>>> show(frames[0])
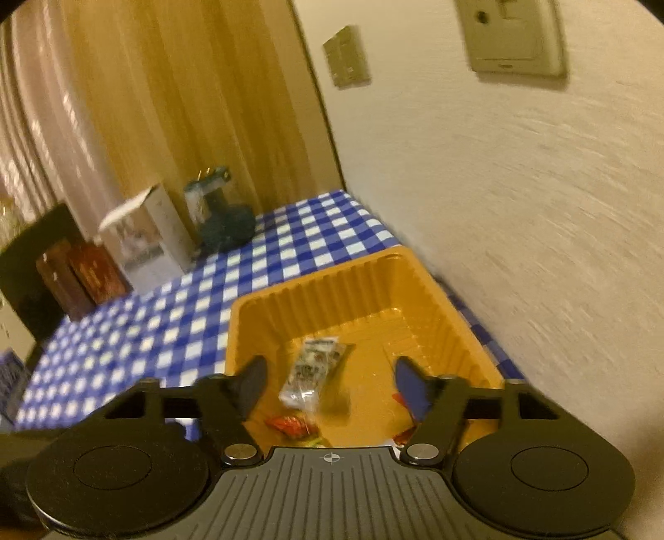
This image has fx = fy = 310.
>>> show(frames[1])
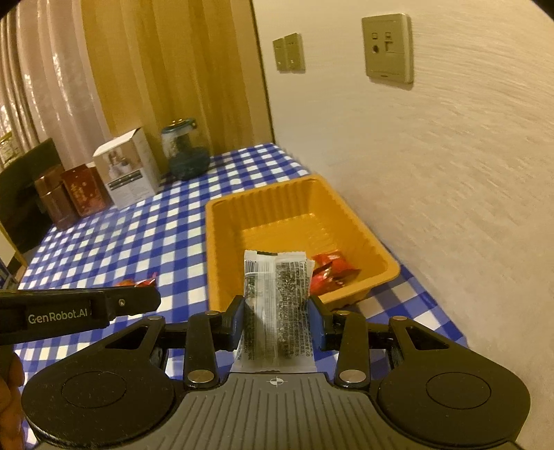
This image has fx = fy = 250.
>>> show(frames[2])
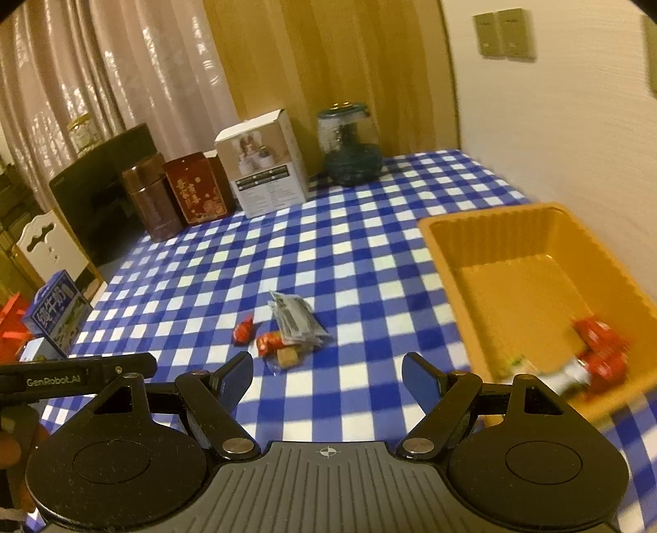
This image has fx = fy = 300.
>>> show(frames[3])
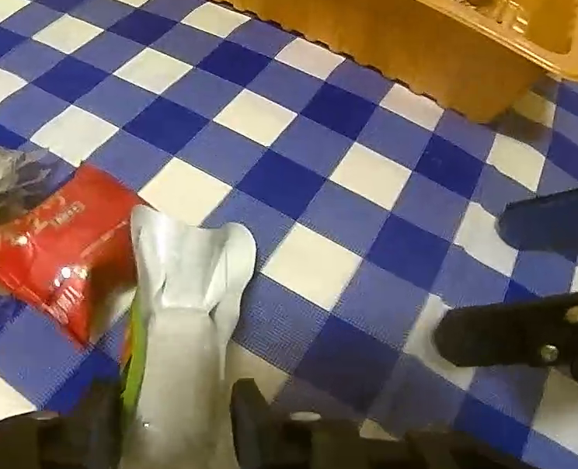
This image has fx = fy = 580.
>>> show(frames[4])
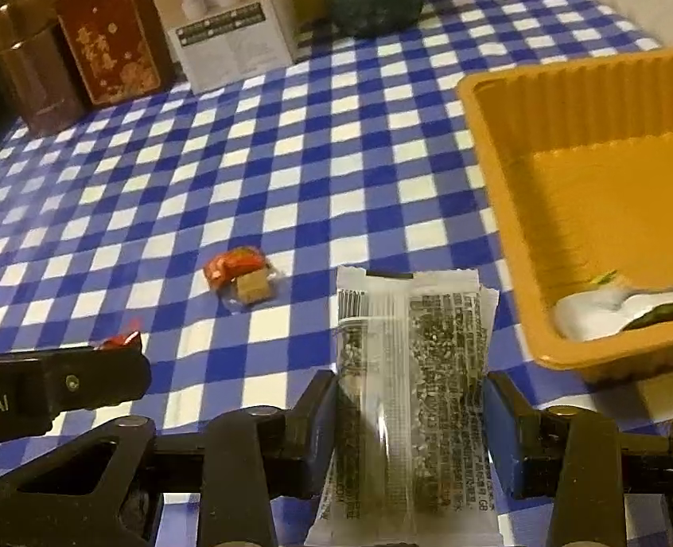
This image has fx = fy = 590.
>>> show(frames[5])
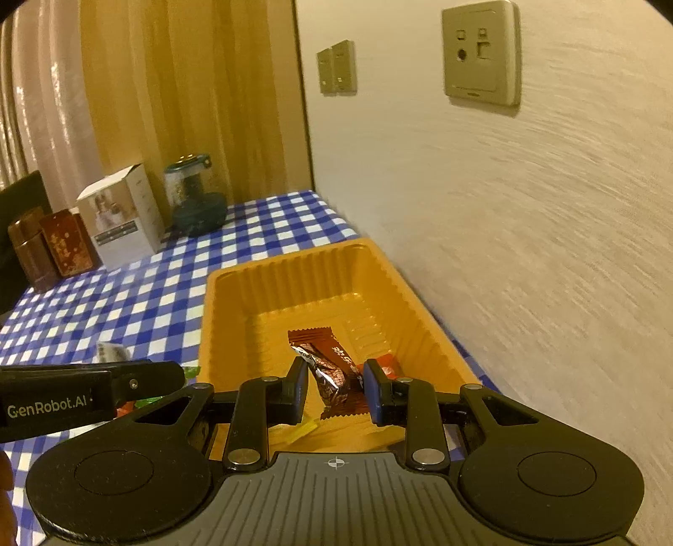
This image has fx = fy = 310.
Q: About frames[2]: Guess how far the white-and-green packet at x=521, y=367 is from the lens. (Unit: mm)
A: 230
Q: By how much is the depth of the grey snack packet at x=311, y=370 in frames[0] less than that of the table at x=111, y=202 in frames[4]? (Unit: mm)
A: 273
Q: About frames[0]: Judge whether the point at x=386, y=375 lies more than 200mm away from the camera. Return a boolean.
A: True
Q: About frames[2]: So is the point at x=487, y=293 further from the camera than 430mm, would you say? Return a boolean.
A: False
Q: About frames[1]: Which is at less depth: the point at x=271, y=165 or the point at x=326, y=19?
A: point at x=326, y=19
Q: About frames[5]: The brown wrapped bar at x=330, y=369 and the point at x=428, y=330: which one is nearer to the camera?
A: brown wrapped bar at x=330, y=369
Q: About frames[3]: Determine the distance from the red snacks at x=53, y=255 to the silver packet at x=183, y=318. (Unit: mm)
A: 43
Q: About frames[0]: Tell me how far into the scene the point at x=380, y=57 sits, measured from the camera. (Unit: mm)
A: 286
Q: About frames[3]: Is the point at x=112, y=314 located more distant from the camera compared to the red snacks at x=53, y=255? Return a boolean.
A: True
